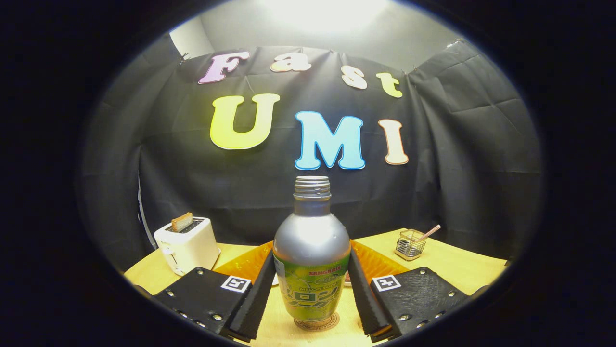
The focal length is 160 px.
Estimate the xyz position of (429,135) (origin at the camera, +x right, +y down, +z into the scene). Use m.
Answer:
(0.796, -0.347, 0.814)

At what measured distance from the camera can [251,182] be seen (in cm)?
59.0

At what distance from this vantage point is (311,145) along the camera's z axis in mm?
651

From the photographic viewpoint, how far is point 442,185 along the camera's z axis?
2.247 ft

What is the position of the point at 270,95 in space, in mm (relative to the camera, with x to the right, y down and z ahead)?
(-195, -446, 617)

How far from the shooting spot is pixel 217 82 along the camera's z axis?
0.550 metres

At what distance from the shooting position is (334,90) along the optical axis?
0.701 meters

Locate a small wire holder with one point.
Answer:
(410, 244)

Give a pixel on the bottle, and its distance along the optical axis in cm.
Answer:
[311,270], 9.2 cm

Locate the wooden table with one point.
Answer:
(452, 270)

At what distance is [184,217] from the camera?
0.342m

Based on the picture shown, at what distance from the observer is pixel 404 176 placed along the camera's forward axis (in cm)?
78.0

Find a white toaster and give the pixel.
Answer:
(186,245)

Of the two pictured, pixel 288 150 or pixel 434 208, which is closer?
pixel 288 150

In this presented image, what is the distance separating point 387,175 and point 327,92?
0.579 metres

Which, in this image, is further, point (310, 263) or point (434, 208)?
point (434, 208)

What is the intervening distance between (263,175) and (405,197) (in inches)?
29.68

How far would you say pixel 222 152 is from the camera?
562 millimetres

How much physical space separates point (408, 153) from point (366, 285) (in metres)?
0.942

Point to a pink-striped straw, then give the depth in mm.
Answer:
[429,233], 378 mm

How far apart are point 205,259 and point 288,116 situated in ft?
2.261

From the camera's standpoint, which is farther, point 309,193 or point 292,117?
point 292,117

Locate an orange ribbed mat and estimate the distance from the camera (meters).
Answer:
(380, 262), 0.094 meters
